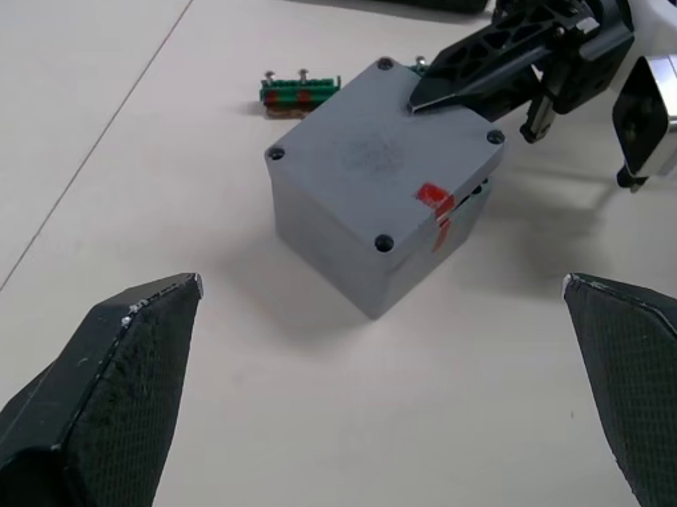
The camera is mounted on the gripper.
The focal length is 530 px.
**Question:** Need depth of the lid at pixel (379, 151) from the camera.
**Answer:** I'd estimate 8.6 inches.

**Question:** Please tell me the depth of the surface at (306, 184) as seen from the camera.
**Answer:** I'd estimate 8.3 inches.

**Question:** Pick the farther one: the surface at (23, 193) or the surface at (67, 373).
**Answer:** The surface at (23, 193).

